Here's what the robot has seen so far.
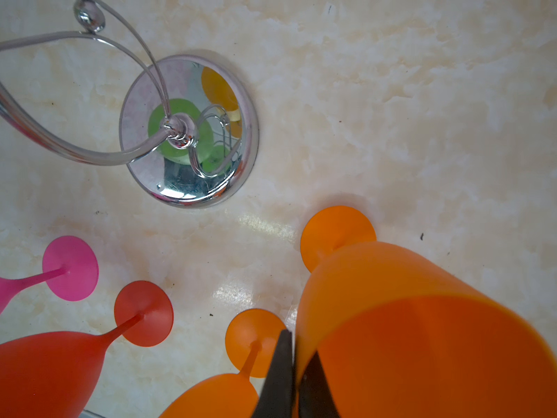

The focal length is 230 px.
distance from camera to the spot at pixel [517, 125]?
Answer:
20.6cm
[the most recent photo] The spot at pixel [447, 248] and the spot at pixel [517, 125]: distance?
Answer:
12.6cm
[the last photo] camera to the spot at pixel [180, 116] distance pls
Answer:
23.5cm
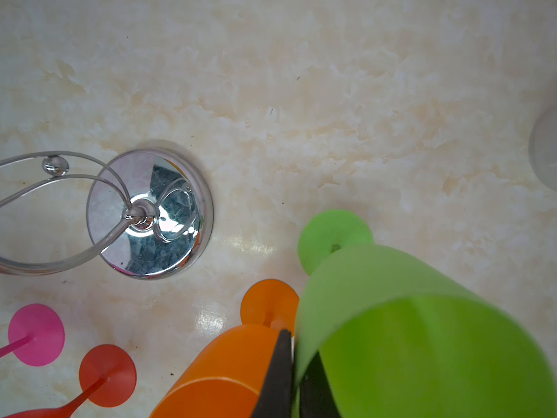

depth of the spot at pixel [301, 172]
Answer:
27.7cm
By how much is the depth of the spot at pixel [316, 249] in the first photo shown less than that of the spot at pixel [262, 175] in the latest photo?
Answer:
4.0cm
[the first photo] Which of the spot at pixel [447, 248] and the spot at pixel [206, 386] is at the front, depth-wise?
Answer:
the spot at pixel [206, 386]
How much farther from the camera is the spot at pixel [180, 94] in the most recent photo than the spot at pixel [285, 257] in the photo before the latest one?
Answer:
4.0cm
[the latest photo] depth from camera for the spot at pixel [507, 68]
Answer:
24.9cm
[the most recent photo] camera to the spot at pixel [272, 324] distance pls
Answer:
28.1cm
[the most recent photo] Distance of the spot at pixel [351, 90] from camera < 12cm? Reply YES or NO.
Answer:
NO
